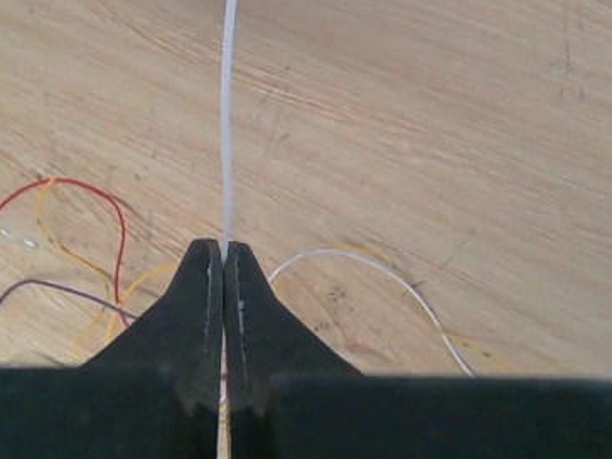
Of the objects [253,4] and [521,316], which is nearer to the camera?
[521,316]

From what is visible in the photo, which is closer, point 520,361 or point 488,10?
point 520,361

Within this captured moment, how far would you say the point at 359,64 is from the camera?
0.430m

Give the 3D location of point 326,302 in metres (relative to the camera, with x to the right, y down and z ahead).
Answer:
(0.010, 0.040, 0.375)

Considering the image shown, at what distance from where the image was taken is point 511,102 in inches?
16.85

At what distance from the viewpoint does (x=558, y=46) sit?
0.445 m

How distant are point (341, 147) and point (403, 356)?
12.9 centimetres

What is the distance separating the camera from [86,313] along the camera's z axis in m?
0.362

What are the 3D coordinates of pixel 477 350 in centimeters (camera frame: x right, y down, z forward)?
(9.2, 6.4, 37.3)

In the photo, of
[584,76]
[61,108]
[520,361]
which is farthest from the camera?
[584,76]

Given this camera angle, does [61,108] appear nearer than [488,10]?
Yes

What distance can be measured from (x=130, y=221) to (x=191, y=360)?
0.314 m

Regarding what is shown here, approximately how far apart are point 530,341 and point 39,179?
0.296 metres

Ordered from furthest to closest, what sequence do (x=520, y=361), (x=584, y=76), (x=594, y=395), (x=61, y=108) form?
(x=584, y=76)
(x=61, y=108)
(x=520, y=361)
(x=594, y=395)

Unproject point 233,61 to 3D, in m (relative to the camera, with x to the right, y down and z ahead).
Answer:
(-0.047, -0.110, 0.424)

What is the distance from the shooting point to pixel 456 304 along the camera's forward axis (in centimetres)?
38.1

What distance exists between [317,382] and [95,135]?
1.288ft

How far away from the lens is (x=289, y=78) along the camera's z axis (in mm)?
423

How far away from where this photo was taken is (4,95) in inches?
15.86

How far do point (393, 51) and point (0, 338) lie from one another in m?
0.297

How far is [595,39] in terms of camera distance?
0.449 meters

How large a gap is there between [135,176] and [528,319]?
239mm

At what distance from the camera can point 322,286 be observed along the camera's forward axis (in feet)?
1.241
